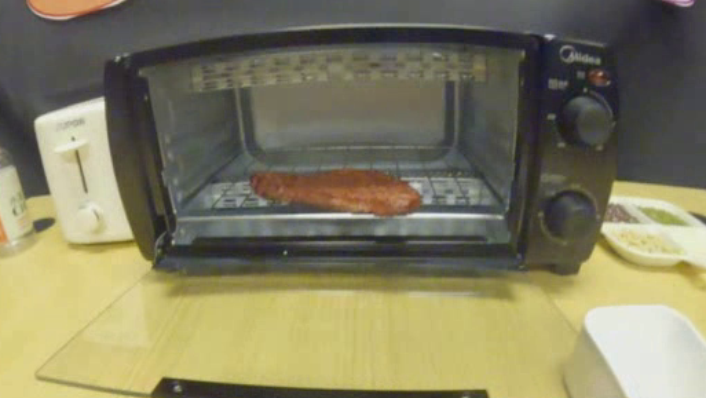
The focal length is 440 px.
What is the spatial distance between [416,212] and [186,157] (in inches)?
7.36

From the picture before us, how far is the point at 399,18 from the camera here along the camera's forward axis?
0.611 m

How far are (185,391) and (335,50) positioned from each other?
237 mm

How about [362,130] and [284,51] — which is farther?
[362,130]

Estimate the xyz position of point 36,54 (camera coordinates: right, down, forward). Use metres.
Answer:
(-0.528, -0.326, 0.583)

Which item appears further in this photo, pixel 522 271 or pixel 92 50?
pixel 92 50

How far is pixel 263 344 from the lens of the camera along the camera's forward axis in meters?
0.251

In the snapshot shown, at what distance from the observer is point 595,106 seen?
0.251 meters

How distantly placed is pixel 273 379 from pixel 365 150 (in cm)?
33.0

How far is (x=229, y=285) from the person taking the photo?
12.53 inches

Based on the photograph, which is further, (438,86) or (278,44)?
(438,86)

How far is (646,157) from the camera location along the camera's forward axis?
67.7 centimetres

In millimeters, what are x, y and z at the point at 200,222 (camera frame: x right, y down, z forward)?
(-117, 18, 327)

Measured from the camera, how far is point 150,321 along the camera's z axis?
0.277 metres

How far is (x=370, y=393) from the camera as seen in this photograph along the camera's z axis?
14.3 centimetres

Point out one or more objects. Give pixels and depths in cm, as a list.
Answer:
- white pop-up toaster (79, 171): 36.6 cm
- black toaster oven (365, 145): 49.7 cm
- white divided dish (662, 232): 37.2 cm

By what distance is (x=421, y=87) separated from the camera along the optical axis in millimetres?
463

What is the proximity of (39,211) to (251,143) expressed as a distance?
36.7 centimetres
